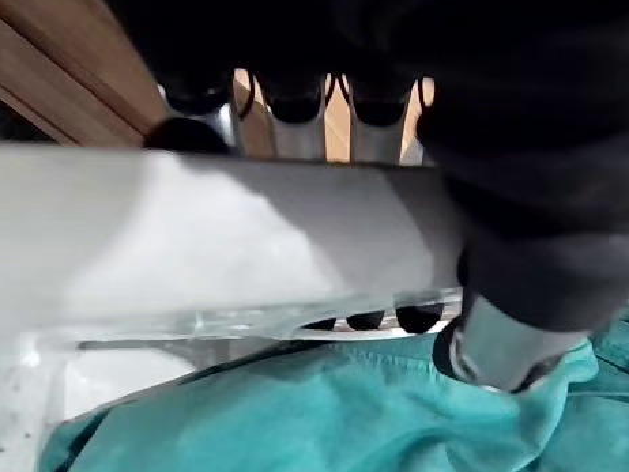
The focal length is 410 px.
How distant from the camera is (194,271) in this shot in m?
0.069

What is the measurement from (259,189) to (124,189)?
0.019 metres

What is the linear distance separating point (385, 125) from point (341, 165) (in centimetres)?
7.2

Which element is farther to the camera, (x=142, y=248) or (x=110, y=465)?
(x=110, y=465)

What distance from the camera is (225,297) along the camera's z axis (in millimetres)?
73

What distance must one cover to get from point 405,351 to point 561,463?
0.093 meters

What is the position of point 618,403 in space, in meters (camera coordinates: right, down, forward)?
(0.142, 0.078, 0.172)

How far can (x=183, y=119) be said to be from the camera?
0.105m

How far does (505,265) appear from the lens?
6.0 centimetres

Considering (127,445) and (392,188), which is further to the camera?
(127,445)

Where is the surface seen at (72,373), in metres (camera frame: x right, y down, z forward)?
(-0.105, 0.061, 0.186)

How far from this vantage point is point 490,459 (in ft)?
0.557

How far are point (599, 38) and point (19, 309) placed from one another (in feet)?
0.262

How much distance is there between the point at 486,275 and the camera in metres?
0.066

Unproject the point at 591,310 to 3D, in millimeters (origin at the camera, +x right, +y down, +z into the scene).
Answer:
(46, 12, 63)

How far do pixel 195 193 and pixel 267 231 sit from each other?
0.49 inches

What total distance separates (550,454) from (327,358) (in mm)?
116

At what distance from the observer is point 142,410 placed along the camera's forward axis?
170 mm

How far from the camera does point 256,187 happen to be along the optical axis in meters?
0.069

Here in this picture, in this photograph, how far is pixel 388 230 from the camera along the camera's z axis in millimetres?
72
